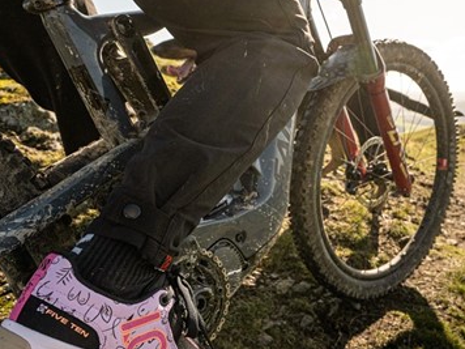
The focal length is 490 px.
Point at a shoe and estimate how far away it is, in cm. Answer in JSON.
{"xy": [114, 340], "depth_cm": 53.1}
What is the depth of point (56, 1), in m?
0.666
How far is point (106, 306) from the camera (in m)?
0.528
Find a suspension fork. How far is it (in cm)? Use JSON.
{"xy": [370, 83], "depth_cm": 114.8}
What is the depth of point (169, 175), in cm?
55.5
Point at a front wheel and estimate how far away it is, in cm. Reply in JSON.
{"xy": [363, 182], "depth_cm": 131.3}
